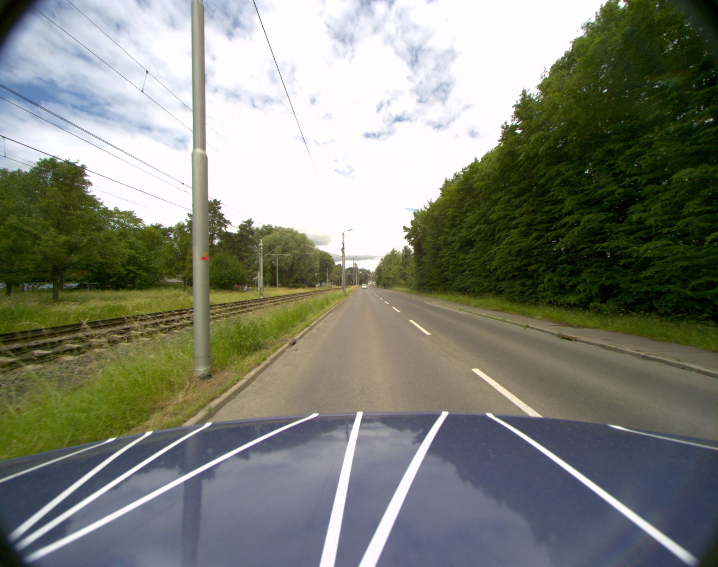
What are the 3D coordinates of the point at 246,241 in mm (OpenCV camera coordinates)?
(-22485, -8758, 49660)

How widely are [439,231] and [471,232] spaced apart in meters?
10.1

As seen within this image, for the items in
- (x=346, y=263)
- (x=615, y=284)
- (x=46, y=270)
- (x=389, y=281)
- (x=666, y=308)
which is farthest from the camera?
(x=389, y=281)

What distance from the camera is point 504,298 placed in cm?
1555

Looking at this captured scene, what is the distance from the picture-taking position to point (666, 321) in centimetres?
862

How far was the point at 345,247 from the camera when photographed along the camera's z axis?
34330 mm

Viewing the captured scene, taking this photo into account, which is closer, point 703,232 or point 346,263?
point 703,232

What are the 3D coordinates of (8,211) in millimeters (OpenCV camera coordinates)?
(-22225, -4697, 15936)

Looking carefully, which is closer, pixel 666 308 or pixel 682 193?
pixel 682 193

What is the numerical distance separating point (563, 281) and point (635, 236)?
10.7 feet

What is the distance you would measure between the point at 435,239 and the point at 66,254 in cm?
3055

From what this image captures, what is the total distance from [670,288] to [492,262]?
9.90 m

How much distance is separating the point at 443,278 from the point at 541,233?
1517 cm

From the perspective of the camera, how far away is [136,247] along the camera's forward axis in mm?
36376

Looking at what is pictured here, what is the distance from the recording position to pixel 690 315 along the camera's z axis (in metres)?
7.44

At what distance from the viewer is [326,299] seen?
60.9 ft

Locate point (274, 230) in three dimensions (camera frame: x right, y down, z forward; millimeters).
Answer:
(-23727, -15538, 69899)

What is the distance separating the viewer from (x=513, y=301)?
52.4 feet

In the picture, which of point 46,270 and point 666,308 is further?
point 46,270

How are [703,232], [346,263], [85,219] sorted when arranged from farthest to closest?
[346,263]
[85,219]
[703,232]

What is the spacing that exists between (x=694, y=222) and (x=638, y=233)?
1383 mm

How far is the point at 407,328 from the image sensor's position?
9.31m

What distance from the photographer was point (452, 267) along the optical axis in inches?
951
